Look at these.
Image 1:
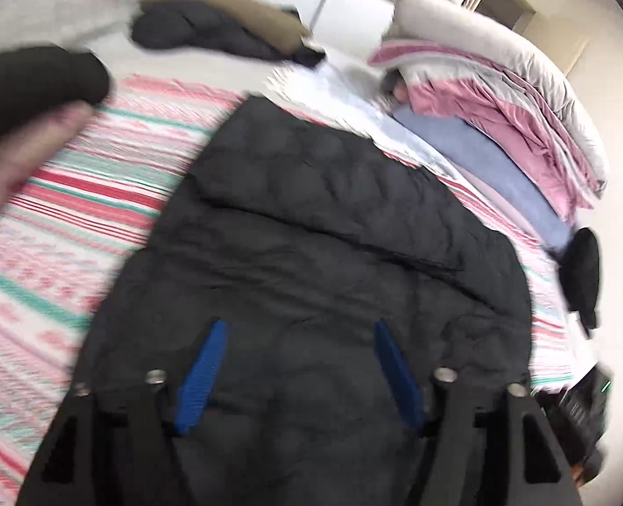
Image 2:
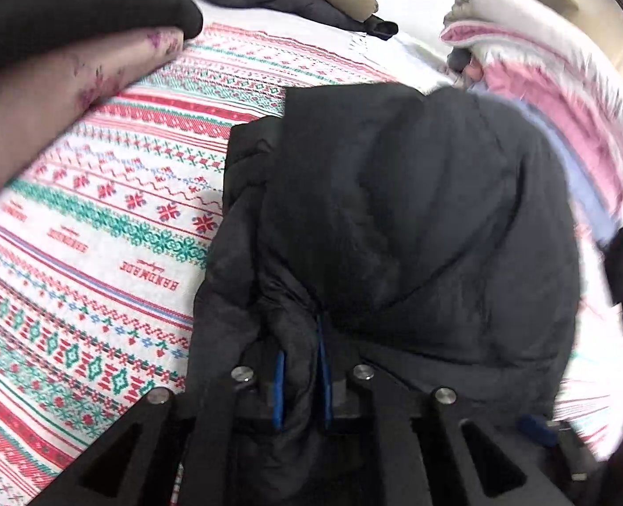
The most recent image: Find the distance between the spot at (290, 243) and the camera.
110mm.

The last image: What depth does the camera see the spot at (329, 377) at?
78mm.

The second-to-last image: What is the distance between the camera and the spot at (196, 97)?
385mm.

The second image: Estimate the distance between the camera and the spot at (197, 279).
147mm.

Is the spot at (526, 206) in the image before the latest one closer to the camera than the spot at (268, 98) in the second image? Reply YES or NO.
NO.

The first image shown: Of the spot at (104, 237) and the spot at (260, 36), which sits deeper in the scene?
The spot at (260, 36).

